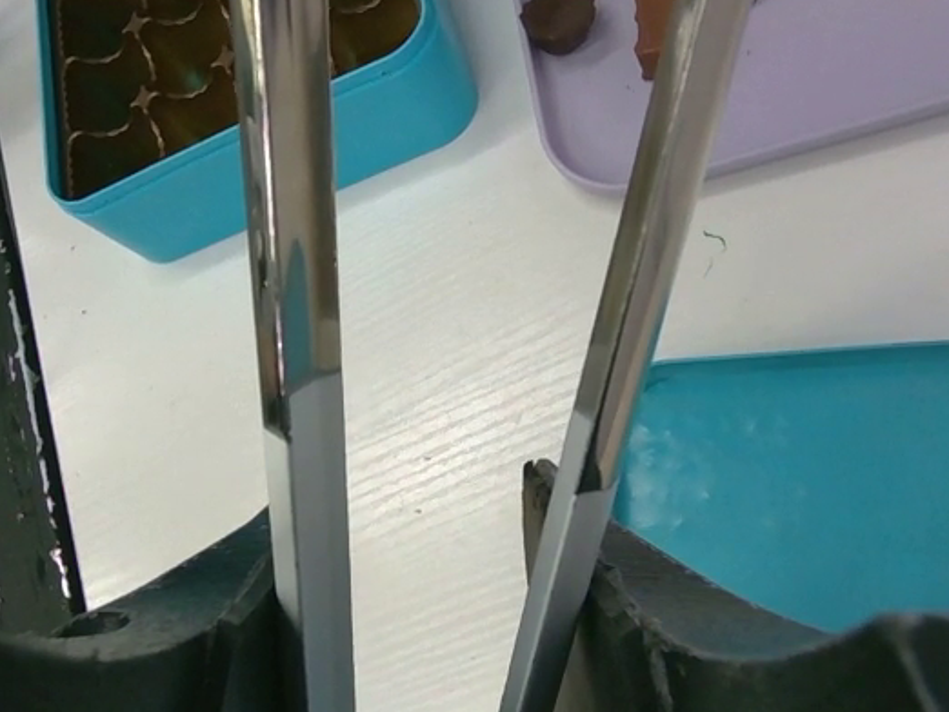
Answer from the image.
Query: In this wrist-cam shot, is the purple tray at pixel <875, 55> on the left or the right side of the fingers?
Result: Should be right.
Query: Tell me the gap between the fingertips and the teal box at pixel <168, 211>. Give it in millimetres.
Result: 242mm, roughly.
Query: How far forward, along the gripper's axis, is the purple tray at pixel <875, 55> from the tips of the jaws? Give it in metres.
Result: Approx. 0.192m.
